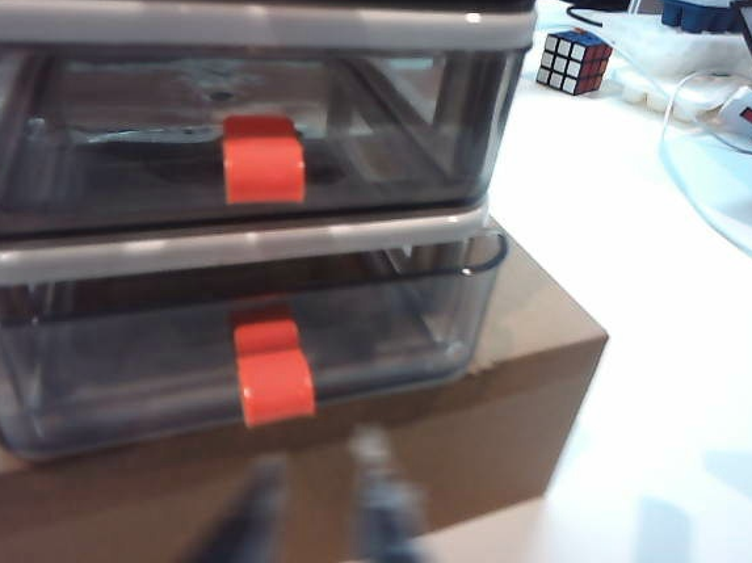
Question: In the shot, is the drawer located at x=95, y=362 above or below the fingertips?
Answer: The drawer located at x=95, y=362 appears above the fingertips in the shot.

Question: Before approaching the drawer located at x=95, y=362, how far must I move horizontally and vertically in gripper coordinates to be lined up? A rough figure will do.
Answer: It's 6cm left and 2cm down in the gripper's frame.

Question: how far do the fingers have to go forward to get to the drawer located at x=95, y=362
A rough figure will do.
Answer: 5cm along the approach axis.

